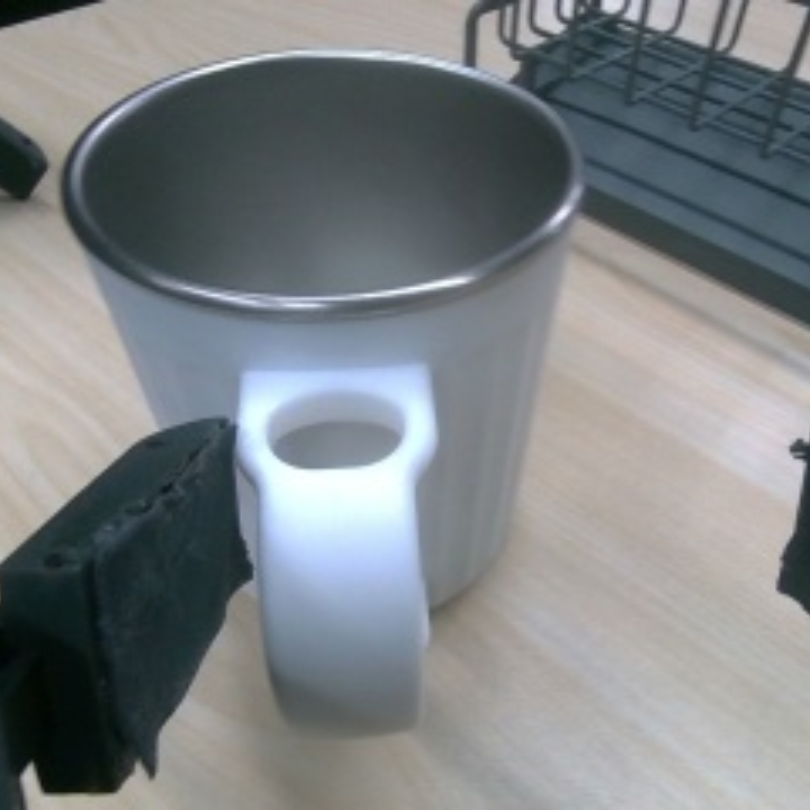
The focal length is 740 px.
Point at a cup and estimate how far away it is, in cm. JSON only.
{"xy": [322, 194], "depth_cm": 17.8}
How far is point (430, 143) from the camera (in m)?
0.170
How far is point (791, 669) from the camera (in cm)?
17.1
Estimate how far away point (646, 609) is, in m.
0.181
